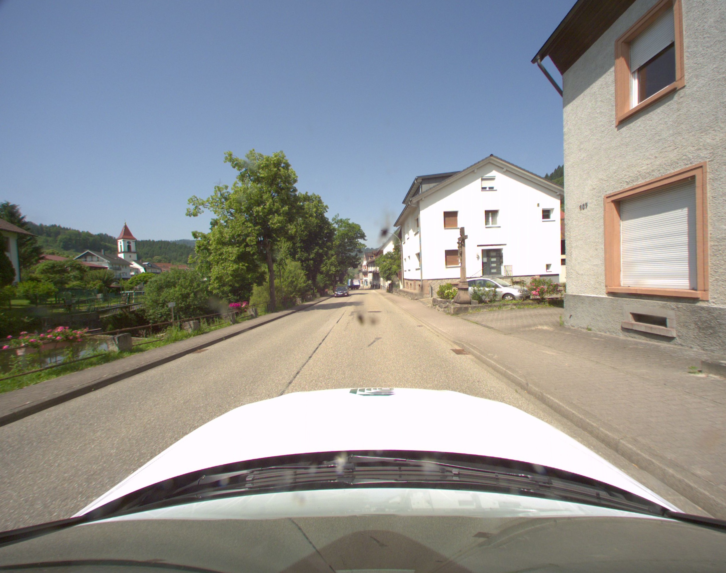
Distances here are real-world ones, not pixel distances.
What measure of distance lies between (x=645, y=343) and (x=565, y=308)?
2.48 m

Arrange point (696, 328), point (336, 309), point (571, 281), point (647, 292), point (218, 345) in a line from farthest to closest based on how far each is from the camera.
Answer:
point (336, 309), point (218, 345), point (571, 281), point (647, 292), point (696, 328)

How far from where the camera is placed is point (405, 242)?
27.9 metres

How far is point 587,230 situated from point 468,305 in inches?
235

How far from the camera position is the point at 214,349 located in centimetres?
746

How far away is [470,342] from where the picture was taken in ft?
21.1

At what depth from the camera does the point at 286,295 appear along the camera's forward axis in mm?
24921

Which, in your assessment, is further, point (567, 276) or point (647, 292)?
point (567, 276)

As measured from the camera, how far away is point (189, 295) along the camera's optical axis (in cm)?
3041

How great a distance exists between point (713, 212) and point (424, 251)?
664 inches

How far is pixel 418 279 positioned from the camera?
23006 millimetres

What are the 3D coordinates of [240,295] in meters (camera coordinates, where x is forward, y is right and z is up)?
(34.58, -16.24, -1.34)

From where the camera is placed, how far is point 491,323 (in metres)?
9.20

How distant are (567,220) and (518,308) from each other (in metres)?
5.24

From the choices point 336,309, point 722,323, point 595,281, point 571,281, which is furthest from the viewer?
point 336,309

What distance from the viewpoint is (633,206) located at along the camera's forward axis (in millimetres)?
5826

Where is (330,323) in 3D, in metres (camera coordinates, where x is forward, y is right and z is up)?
(11.20, -1.55, -1.56)

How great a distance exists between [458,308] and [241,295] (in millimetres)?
36745

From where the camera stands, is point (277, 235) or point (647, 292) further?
point (277, 235)

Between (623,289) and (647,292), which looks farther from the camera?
(623,289)

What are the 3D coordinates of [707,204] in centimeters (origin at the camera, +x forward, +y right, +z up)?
(442, 553, 129)

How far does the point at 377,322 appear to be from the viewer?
1126 centimetres

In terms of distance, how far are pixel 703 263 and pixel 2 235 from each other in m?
34.9
